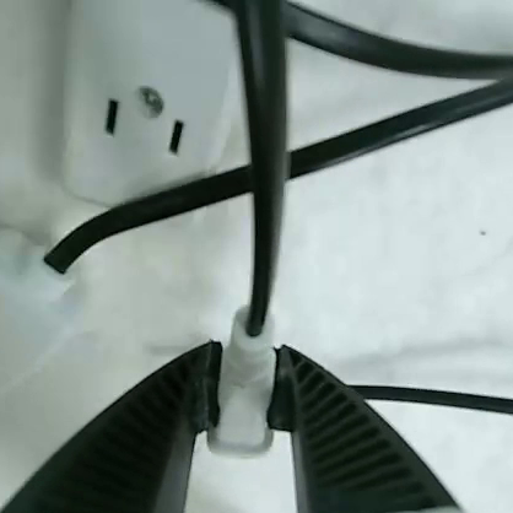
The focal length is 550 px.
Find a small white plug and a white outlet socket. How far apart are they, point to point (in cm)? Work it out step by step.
Small white plug: pixel (242, 432), depth ≈ 12.8 cm
White outlet socket: pixel (152, 85), depth ≈ 9.4 cm
Gap across the image ≈ 6.9 cm
Depth gap = 12.8 − 9.4 = 3.4 cm
Straight-line distance = √(gap across the image² + depth gap²) = √(6.9² + 3.4²) = 7.7 cm
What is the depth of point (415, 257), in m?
0.14
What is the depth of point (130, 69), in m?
0.09
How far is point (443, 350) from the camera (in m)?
0.16
